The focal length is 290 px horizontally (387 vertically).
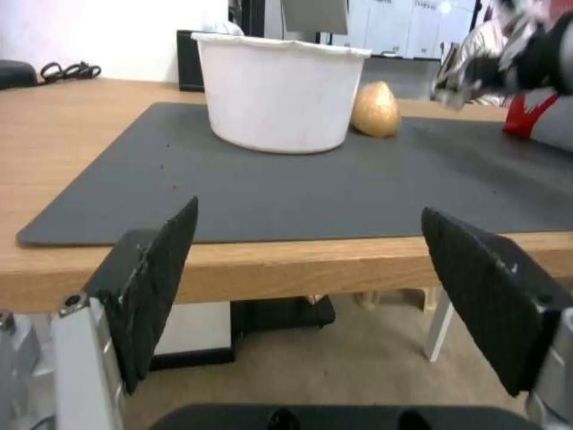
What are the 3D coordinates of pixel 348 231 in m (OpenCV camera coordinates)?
(0.049, 0.010, 0.227)

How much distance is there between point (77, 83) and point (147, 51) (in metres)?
0.173

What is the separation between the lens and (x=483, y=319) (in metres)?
0.090

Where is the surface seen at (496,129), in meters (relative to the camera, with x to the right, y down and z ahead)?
(0.428, -0.129, 0.583)

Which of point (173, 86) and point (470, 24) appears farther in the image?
point (470, 24)

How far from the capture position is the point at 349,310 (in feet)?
4.476

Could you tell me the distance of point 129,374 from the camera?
0.082 meters

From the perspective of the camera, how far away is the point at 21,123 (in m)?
0.367

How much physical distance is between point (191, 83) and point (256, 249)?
532 mm

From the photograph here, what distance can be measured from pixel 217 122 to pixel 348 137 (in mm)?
189

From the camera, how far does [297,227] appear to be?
225 millimetres

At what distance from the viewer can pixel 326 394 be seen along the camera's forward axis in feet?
3.362

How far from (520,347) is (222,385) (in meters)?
1.068

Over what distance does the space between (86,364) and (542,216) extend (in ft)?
1.177

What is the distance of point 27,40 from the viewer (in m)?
0.669

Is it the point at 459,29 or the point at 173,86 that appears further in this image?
the point at 459,29

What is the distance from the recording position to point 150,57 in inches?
28.52

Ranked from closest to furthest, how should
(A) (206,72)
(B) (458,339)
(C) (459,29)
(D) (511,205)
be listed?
(D) (511,205), (A) (206,72), (B) (458,339), (C) (459,29)

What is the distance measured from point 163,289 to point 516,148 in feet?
1.885

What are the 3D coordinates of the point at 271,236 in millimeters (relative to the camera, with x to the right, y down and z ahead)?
(-10, 12, 212)

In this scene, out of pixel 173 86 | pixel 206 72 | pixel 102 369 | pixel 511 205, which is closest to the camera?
pixel 102 369

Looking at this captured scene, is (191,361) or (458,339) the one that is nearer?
(191,361)

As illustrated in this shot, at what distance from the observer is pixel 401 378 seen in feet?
3.615
